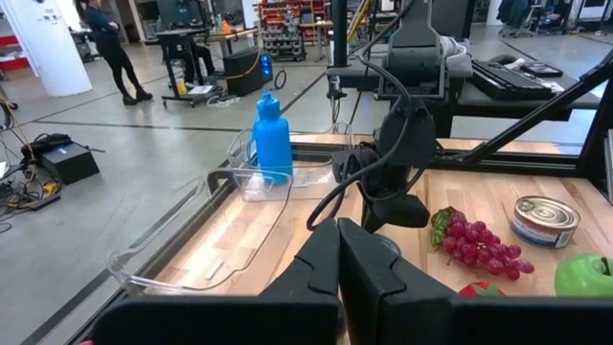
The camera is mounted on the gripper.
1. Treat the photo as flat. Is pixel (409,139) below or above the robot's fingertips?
Above.
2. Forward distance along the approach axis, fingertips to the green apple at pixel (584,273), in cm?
19.7 centimetres.
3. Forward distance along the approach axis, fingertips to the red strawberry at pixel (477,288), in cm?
18.9 centimetres.
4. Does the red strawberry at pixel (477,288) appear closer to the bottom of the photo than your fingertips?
Yes.
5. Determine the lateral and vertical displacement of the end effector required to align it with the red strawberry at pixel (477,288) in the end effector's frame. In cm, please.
18.0 centimetres right, 18.5 centimetres down.
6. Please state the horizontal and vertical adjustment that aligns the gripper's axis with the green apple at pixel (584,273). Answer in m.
0.304 metres right, 0.170 metres down.
